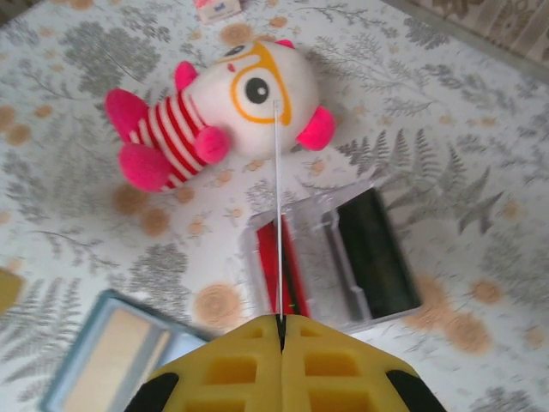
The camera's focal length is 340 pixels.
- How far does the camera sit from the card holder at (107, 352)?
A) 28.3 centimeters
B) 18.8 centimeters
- A
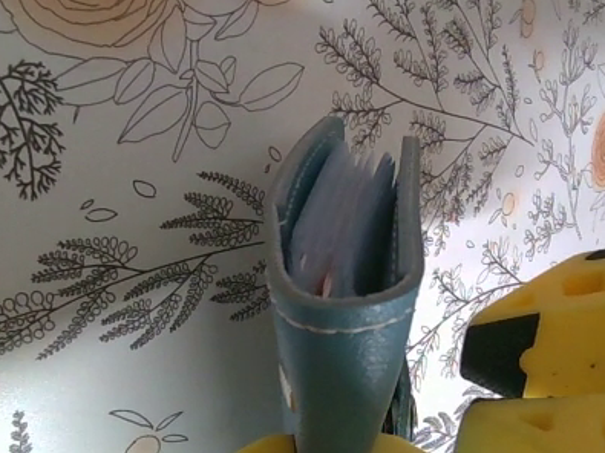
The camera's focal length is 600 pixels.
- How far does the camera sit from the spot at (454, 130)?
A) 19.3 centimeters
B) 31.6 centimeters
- A
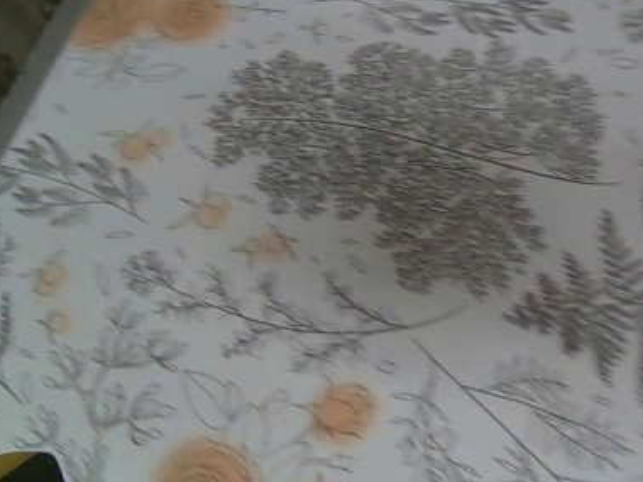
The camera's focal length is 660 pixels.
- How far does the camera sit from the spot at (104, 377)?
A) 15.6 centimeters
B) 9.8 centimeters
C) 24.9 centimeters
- C
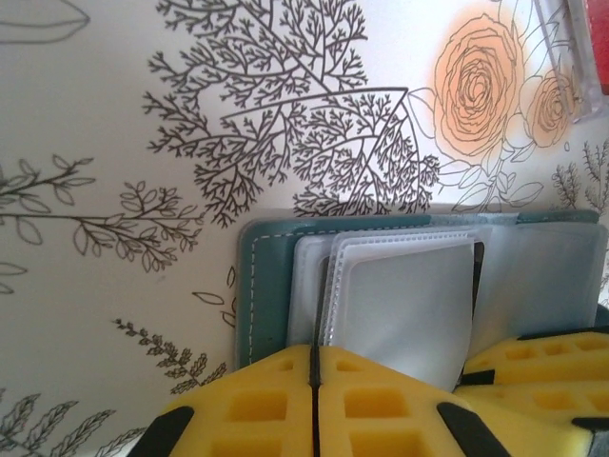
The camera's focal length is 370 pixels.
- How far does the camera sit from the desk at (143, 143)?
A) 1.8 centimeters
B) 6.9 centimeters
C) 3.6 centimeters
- B
